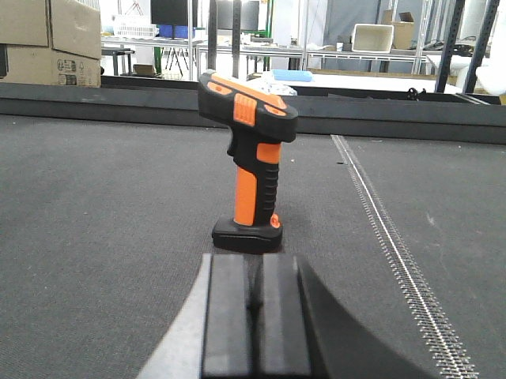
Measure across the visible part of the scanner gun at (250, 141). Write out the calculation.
True size: about 17.8 cm
Endpoints: (246, 82), (258, 250)
Apparent size = sqrt((258 - 246)^2 + (250 - 82)^2) = 168 px
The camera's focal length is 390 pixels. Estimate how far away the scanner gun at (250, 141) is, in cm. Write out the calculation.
Distance from the camera = focal length * true size / apparent size = 390 * 17.8 / 168 = 41.3 cm
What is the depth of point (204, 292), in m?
0.096
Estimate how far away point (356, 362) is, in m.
0.073
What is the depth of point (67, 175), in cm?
60.8
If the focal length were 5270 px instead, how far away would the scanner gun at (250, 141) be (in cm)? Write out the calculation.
Distance from the camera = focal length * true size / apparent size = 5270 * 17.8 / 168 = 558.4 cm
